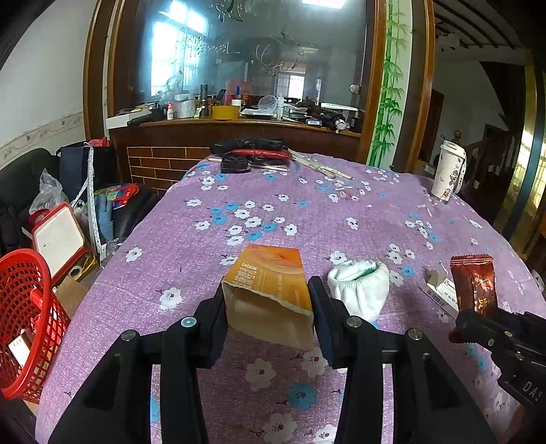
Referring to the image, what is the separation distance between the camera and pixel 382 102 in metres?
0.74

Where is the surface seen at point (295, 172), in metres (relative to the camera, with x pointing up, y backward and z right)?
(0.128, -0.483, 0.055)

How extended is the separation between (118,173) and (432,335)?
1.33 meters

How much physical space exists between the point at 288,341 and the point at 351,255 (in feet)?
0.62

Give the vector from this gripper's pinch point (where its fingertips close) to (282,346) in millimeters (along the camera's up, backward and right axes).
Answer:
(-63, -22, 9)

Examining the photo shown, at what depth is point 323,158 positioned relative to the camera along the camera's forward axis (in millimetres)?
620

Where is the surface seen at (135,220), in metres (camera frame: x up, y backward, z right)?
(0.026, -0.734, -0.561)

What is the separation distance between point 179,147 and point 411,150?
1004mm

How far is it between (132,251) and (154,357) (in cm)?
19.5

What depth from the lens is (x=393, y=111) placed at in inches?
29.87

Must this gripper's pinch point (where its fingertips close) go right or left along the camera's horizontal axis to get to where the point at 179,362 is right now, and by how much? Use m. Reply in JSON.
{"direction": "left", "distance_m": 0.031}

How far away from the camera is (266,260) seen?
12.7 centimetres

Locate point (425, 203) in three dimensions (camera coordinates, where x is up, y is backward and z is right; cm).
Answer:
(6.2, -44.5, 40.6)

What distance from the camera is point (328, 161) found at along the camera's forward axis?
598 millimetres

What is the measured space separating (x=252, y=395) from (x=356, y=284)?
12.0cm

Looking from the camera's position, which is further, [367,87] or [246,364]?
[367,87]

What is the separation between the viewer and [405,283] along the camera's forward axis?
218mm

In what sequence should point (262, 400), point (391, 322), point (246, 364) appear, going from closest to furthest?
point (262, 400) → point (246, 364) → point (391, 322)

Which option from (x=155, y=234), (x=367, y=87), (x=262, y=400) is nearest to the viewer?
(x=262, y=400)

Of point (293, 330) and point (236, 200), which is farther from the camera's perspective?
point (236, 200)

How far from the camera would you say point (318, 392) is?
119 millimetres

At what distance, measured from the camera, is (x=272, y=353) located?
0.15 m

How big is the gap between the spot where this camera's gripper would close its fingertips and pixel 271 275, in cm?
2.2

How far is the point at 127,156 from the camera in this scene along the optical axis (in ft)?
2.77

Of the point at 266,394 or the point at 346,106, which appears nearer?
the point at 266,394

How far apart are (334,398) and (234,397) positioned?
74 millimetres

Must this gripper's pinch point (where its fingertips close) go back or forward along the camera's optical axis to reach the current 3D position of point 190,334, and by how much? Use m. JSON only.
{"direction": "back", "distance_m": 0.060}
